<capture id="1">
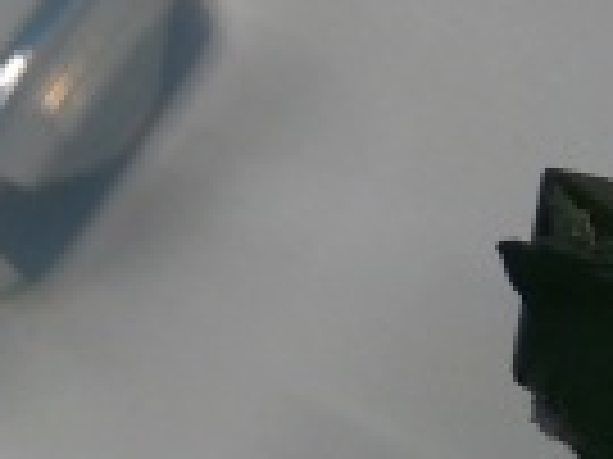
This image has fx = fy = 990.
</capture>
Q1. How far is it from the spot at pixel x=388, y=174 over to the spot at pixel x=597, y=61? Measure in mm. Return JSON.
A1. {"answer_mm": 40}

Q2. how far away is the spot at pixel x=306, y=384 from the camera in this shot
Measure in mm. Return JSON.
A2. {"answer_mm": 168}

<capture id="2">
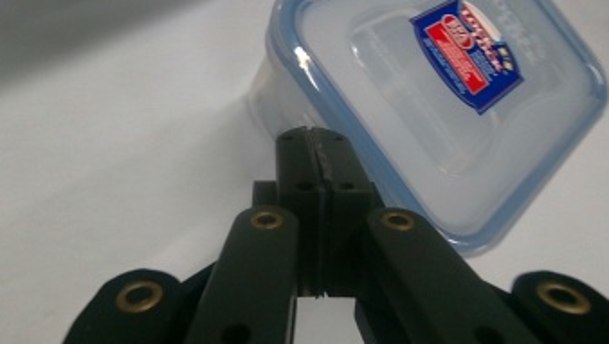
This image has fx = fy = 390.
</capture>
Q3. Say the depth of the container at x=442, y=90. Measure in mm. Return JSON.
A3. {"answer_mm": 122}

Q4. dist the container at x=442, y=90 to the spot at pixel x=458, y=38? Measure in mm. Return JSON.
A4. {"answer_mm": 23}

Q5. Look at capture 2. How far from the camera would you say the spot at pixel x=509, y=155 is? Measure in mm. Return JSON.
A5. {"answer_mm": 124}

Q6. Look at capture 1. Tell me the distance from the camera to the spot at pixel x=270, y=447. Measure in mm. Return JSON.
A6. {"answer_mm": 164}

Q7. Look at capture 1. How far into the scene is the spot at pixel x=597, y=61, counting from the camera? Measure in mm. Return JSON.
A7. {"answer_mm": 185}

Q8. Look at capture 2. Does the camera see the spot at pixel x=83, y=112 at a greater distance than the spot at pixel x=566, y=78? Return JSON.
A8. {"answer": false}

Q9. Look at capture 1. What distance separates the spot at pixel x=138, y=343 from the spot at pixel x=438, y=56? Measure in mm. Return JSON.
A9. {"answer_mm": 77}

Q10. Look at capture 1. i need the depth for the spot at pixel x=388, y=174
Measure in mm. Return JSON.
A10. {"answer_mm": 183}

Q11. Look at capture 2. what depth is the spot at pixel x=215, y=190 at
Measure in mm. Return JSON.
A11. {"answer_mm": 133}

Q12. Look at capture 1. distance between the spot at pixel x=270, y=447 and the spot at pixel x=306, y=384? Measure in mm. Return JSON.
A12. {"answer_mm": 12}

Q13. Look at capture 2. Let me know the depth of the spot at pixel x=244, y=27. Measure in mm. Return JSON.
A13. {"answer_mm": 160}

